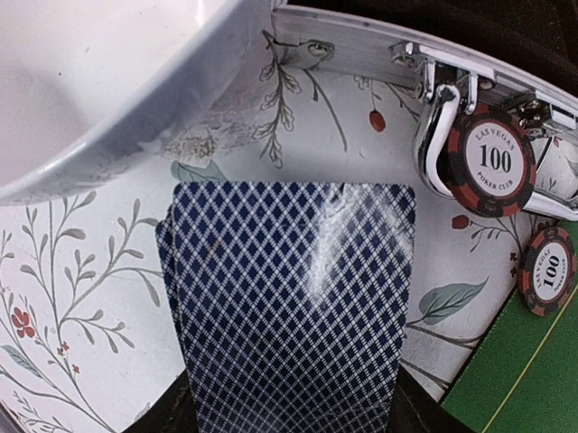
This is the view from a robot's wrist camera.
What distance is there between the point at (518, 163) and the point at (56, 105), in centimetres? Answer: Approximately 16.9 cm.
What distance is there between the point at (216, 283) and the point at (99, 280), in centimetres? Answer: Approximately 6.9 cm.
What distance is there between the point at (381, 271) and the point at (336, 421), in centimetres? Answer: Approximately 4.4 cm.
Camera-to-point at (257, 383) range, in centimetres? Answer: Approximately 6.6 cm.
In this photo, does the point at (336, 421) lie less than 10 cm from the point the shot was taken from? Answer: Yes.
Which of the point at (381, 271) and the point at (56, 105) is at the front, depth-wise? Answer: The point at (381, 271).
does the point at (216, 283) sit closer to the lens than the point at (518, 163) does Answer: Yes.
